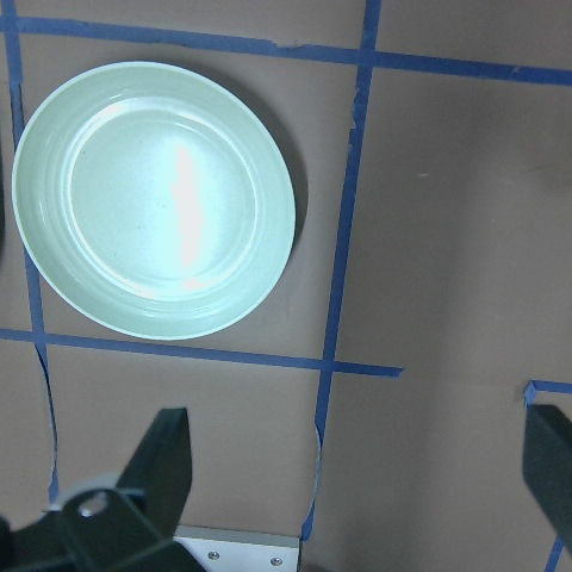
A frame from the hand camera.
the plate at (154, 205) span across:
19.4 cm.
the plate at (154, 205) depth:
40.2 cm.
